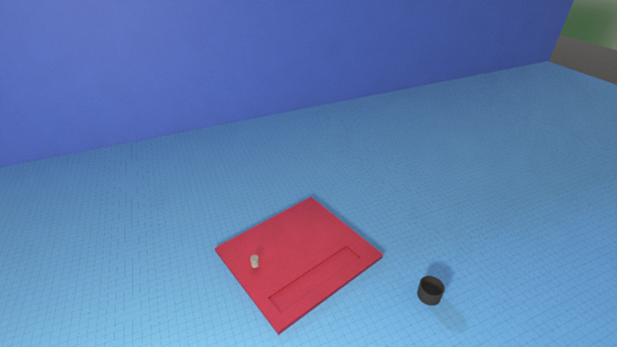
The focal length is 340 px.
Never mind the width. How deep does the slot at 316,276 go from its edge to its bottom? about 0.4 cm
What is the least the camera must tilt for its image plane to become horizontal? about 53°
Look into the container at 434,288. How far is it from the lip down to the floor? about 2.0 cm
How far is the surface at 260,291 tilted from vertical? about 90°
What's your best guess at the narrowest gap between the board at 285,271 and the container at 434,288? about 7.4 cm
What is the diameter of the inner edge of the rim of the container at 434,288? about 3.3 cm
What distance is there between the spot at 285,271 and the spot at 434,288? about 22.9 cm
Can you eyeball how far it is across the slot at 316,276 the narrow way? about 3.3 cm
